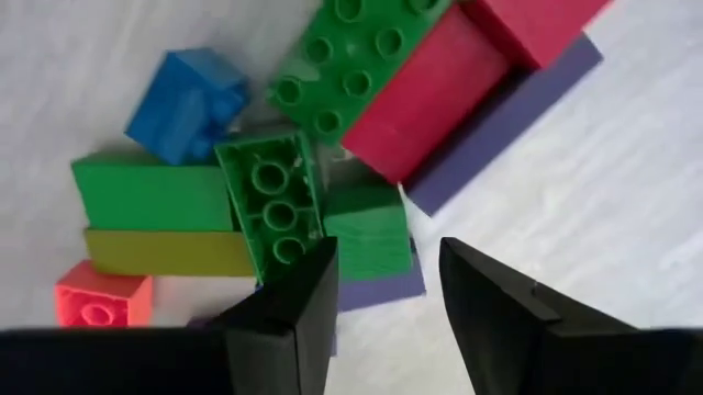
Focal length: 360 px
The distance between the lens and the short green block at (368,236) is 132mm.
Comparing the point at (425,91) and the point at (688,221), the smaller distance from the camera belongs to the point at (425,91).
In the comparison between the point at (598,61) and the point at (308,306), the closer to the camera is the point at (308,306).
The picture puts the point at (513,131) at a depth of 122mm.
The real-world distance between the short green block at (368,236) and the point at (513,131) is approximately 63mm.
From the viewpoint of this photo, the point at (659,52) is 135mm away.
The actual distance between the point at (659,52) and the point at (308,306) is close to 162mm.
From the lens, the point at (163,270) is about 155mm away.
